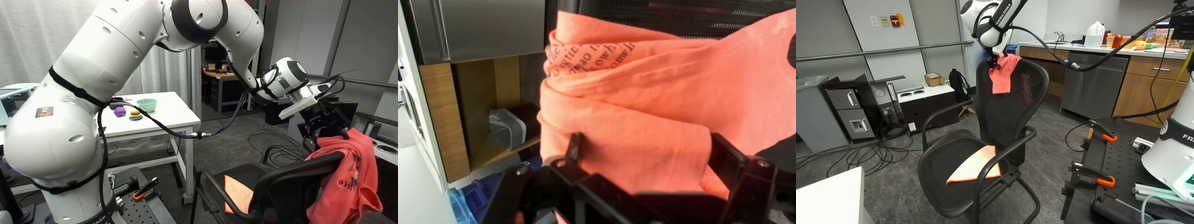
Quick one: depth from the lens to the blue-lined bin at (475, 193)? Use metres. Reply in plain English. Depth: 1.45 m.
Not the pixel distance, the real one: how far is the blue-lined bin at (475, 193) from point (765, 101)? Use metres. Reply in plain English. Straight line: 1.65 m.
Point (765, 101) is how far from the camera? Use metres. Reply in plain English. 0.18 m or so.
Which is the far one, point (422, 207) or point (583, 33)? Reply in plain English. Point (422, 207), by depth.
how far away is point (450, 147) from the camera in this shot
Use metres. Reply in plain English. Around 1.37 m.
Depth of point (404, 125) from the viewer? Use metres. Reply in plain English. The camera is 1.76 m from point (404, 125).
